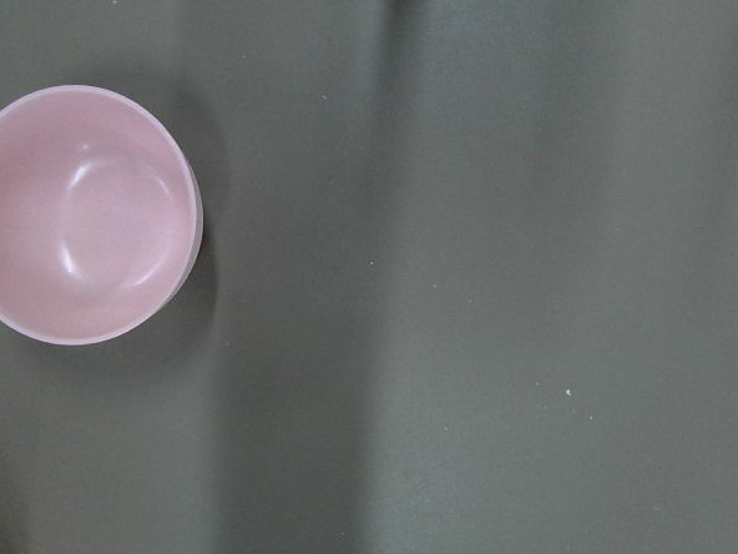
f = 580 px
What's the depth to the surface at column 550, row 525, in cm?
33.1
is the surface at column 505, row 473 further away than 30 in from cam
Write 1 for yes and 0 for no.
0
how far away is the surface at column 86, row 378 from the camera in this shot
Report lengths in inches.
13.8
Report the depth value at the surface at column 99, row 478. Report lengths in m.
0.350
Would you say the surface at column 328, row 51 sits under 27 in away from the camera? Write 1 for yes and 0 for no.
1
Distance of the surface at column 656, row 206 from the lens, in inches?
12.8
